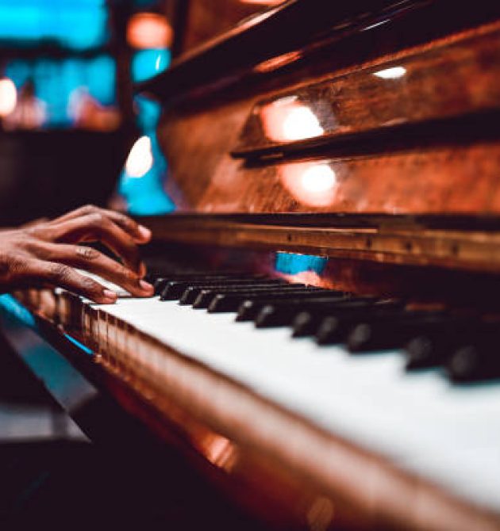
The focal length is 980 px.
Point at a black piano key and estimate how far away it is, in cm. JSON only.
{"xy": [247, 292], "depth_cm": 66.8}
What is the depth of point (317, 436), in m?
0.45
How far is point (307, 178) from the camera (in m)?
0.75
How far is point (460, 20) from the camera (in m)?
0.65
